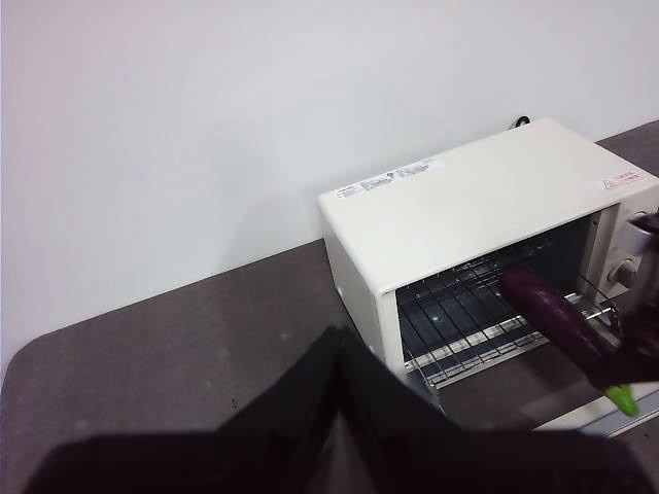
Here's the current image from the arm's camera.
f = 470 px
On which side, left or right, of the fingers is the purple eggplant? The lateral correction needed for the purple eggplant is to the right.
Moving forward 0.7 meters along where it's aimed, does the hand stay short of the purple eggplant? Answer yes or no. No.
